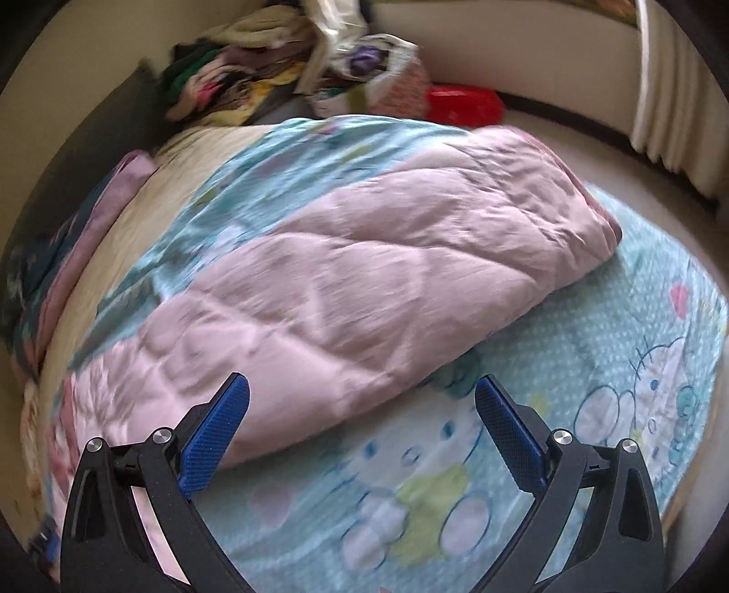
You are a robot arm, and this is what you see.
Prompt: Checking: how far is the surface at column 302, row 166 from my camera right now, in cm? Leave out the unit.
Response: 28.2

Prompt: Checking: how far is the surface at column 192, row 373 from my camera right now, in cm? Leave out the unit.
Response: 14.4

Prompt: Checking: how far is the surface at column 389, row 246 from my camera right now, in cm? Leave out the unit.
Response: 15.3

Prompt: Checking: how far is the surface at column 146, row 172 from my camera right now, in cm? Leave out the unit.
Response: 74.5

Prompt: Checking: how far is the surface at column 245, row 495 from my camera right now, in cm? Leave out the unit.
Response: 12.5

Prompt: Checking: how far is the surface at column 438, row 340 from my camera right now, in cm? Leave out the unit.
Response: 12.5

